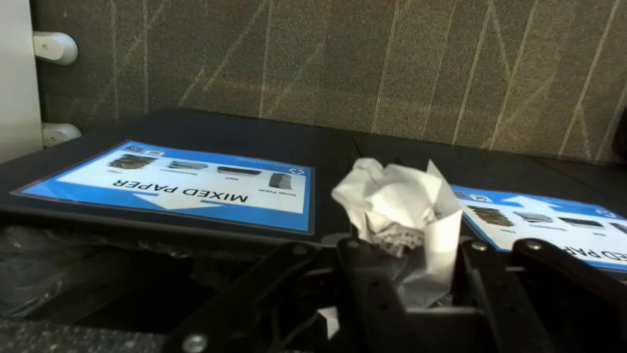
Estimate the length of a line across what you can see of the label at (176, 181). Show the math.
True size ≈ 28.5 cm
Edges: (72, 168), (311, 199)
Size in pixels = sqrt((311 - 72)^2 + (199 - 168)^2) = 241 px
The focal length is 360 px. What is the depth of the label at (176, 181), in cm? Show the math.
Depth = focal length * true size / size in pixels = 360 * 28.5 / 241 = 42.6 cm
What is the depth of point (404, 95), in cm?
92.0
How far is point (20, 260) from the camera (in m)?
0.370
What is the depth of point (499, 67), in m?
0.893
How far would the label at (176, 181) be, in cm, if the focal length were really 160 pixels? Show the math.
Depth = focal length * true size / size in pixels = 160 * 28.5 / 241 = 18.9 cm
